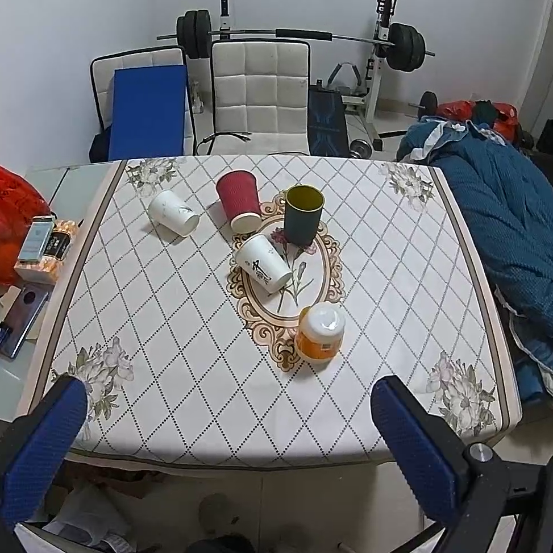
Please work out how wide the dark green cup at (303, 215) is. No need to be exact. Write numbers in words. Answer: sixty-seven millimetres
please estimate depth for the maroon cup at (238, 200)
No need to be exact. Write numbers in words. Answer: six hundred seventy-seven millimetres
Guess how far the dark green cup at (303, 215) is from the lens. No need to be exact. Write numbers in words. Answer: six hundred ten millimetres
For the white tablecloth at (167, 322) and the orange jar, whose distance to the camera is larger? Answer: the white tablecloth
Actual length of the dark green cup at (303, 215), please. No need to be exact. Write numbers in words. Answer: one hundred twenty-four millimetres
